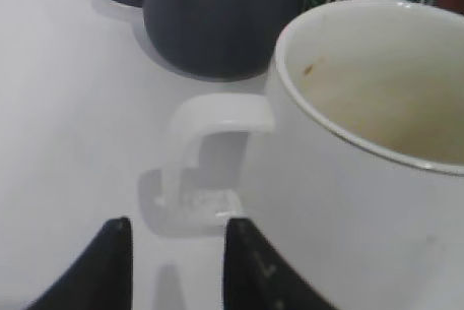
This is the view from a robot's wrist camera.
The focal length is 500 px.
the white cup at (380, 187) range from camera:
13 centimetres
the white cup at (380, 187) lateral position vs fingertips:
right by 5 centimetres
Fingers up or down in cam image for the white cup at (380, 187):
up
